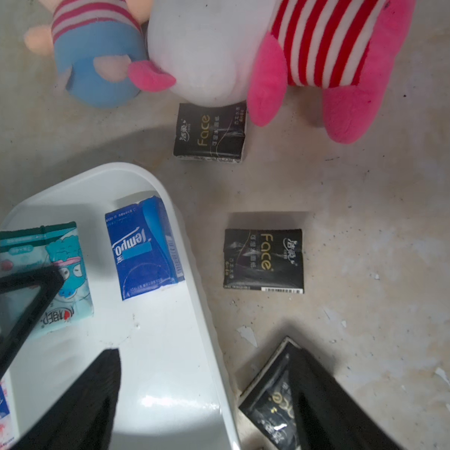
Turn this picture through a full turn: is the teal-and-white tissue pack at (41, 253) then on the right or left of it?
=> Left
Someone named the side of the teal-and-white tissue pack at (41, 253) that the black pack at (269, 405) is on and got it right. Which side did they name, left or right?
=> Right
If a level laser beam moves upward across the image from its bottom, which of the teal-and-white tissue pack at (41, 253) or the black pack at (269, 405) does it cross first?
=> The black pack
